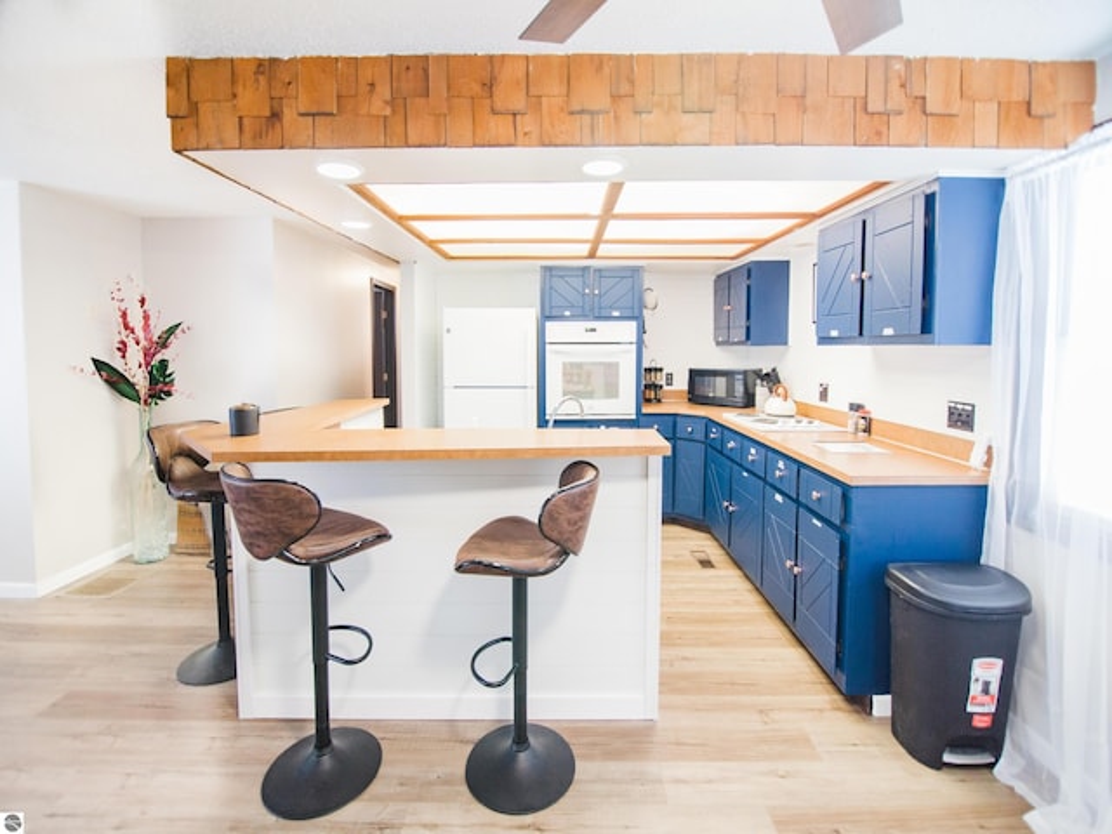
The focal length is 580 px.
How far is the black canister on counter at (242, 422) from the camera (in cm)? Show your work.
Opposite edges: (244, 403), (244, 436)
True size ≈ 13.1 cm
Size in pixels = 436 - 403 = 33 px
Depth = focal length * true size / size in pixels = 580 * 13.1 / 33 = 230.2 cm
